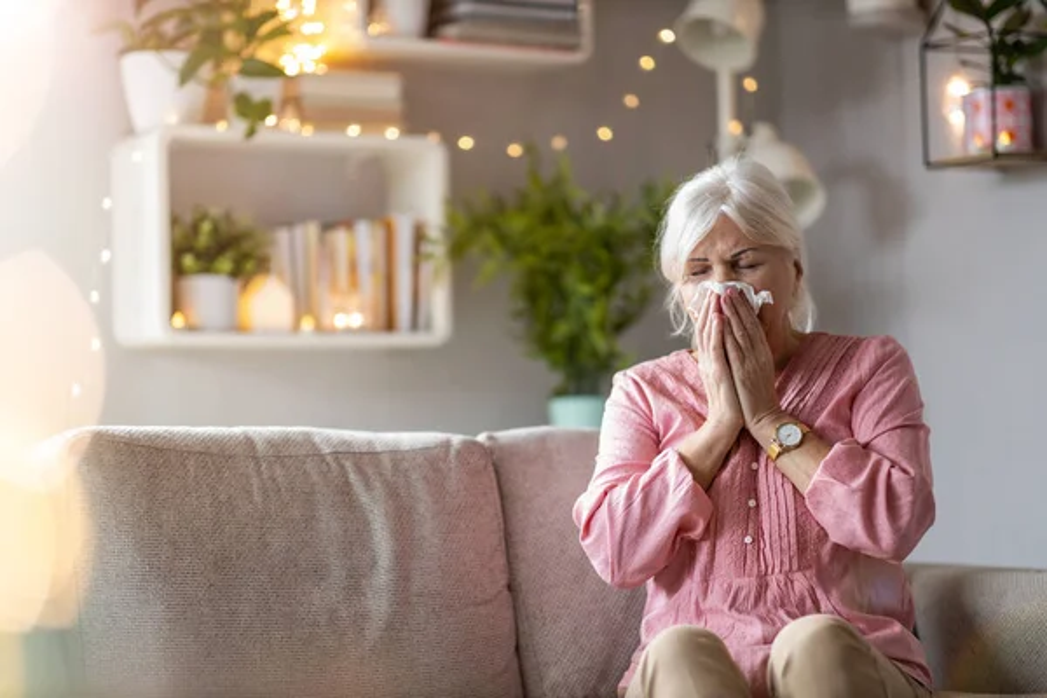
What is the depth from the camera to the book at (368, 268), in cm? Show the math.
Opposite edges: (369, 218), (374, 330)
Physical size across the view ≈ 24.3 cm
Size in pixels = sqrt((374 - 369)^2 + (330 - 218)^2) = 112 px
Focal length ≈ 1620 px
Distance from the camera = focal length * physical size / size in pixels = 1620 * 24.3 / 112 = 351.5 cm
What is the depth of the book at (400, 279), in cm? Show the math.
Opposite edges: (401, 213), (403, 331)
Physical size across the view ≈ 25.8 cm
Size in pixels = sqrt((403 - 401)^2 + (331 - 213)^2) = 118 px
Distance from the camera = focal length * physical size / size in pixels = 1620 * 25.8 / 118 = 354.2 cm
